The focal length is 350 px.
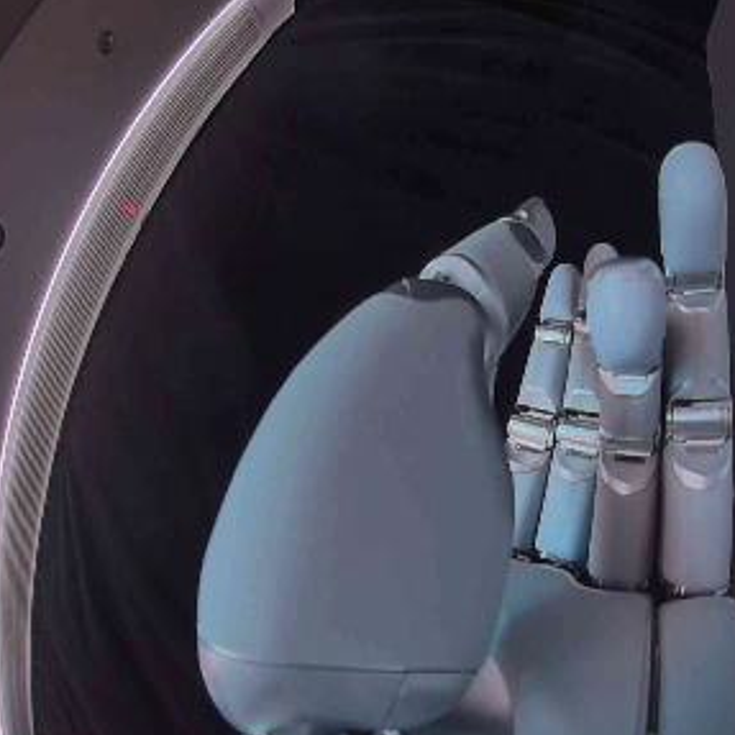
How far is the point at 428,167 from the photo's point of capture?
70.7 cm

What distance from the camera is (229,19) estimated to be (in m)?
1.135

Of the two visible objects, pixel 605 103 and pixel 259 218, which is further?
pixel 259 218

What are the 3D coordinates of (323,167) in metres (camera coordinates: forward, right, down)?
(0.846, -0.127, -0.402)

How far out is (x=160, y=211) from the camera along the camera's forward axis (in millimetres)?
1172

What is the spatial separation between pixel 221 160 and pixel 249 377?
684 millimetres

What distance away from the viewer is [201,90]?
1185 millimetres

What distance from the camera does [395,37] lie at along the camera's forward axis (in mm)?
894

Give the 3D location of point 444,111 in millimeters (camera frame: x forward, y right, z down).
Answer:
(734, 160, -493)

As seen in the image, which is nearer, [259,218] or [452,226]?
[452,226]

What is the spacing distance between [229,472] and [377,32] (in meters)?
1.104

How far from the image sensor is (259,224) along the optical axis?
89.3 cm

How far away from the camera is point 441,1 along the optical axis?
0.873 meters

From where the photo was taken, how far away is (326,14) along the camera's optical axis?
1.120 meters

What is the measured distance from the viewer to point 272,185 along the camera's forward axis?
914 millimetres

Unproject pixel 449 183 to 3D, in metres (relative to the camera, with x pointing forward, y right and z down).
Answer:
(0.675, 0.160, -0.311)

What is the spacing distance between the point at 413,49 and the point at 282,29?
76.2 cm

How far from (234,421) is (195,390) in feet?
0.530

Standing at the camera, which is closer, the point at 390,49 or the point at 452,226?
the point at 452,226

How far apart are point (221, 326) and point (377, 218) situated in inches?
17.48

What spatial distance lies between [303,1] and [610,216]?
5.012ft
